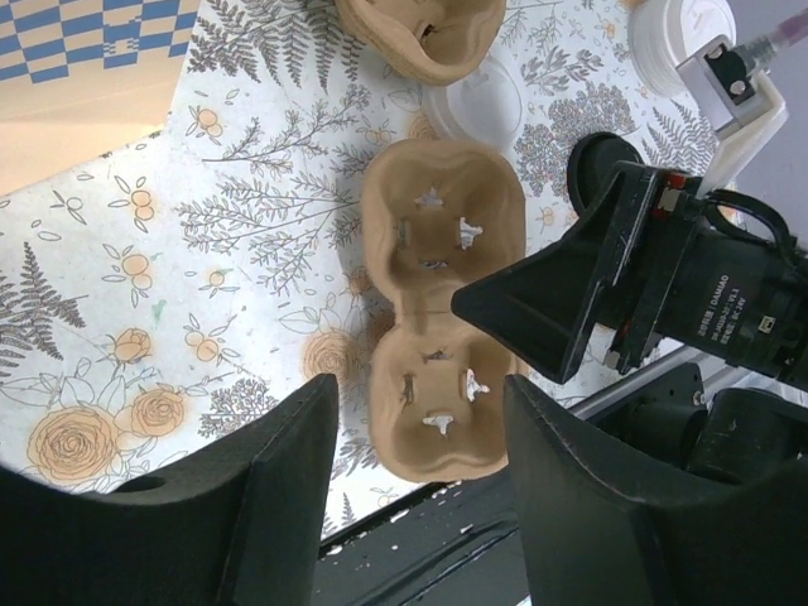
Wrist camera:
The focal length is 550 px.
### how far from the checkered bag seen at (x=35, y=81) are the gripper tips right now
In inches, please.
6.4 inches

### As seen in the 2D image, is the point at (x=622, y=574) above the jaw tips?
No

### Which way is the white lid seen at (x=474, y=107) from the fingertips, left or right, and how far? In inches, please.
Right by 1.3 inches

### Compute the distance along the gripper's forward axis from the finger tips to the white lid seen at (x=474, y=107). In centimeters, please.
29.0 centimeters

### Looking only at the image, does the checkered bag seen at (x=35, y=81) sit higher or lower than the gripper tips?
Higher

